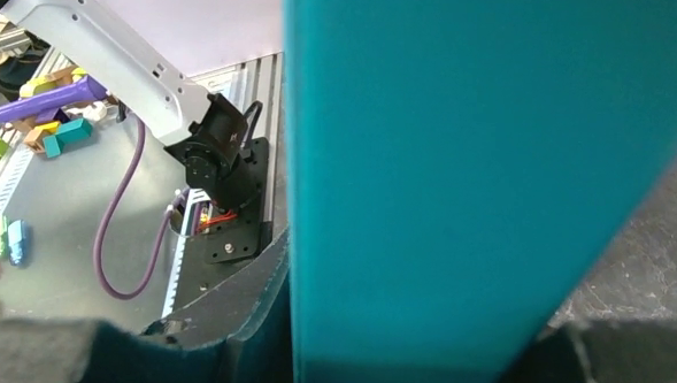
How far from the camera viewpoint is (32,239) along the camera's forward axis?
74.3cm

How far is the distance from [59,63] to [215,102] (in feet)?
2.386

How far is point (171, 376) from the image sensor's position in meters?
0.048

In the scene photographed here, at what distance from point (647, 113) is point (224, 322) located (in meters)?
0.061

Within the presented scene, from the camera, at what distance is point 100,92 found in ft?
2.890

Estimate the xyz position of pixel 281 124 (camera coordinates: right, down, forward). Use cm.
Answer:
(-8.5, -10.0, 73.9)

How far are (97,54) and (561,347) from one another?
1.679ft

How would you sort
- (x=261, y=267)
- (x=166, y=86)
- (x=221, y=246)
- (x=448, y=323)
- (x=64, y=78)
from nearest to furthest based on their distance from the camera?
(x=448, y=323) < (x=261, y=267) < (x=166, y=86) < (x=221, y=246) < (x=64, y=78)

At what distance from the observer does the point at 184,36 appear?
83.1 centimetres

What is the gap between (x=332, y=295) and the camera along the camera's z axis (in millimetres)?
63

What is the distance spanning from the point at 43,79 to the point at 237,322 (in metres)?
1.077

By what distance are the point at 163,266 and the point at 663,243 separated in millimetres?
556

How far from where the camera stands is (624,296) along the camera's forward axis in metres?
0.444

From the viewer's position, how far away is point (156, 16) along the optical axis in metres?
0.799

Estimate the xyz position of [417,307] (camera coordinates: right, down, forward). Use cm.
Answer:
(1.0, 1.4, 6.2)

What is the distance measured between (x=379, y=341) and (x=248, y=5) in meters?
0.807

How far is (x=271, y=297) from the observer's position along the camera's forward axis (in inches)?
3.50

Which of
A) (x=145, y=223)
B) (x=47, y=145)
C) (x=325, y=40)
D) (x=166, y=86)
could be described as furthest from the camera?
(x=47, y=145)

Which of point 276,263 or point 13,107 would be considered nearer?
point 276,263

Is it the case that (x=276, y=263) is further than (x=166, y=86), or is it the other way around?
(x=166, y=86)

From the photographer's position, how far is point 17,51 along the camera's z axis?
1.248 metres

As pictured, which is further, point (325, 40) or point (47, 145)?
point (47, 145)

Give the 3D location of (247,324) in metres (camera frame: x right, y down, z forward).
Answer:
(-0.013, 0.020, 0.075)
